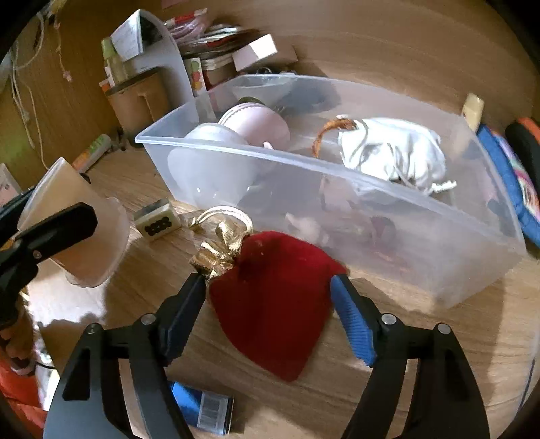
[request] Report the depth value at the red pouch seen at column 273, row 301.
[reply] 11.7 cm
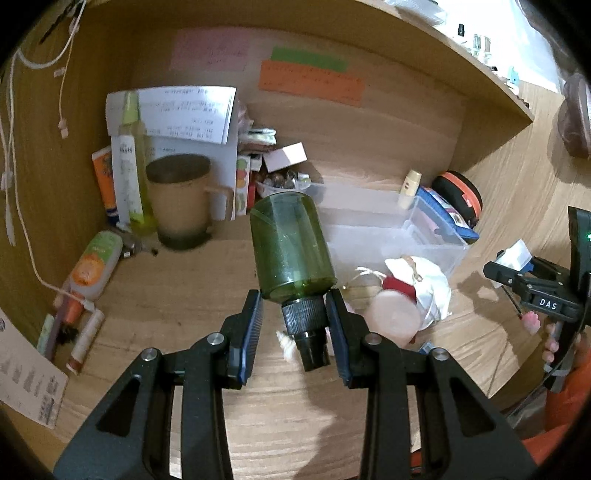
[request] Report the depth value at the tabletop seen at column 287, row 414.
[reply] 15.3 cm
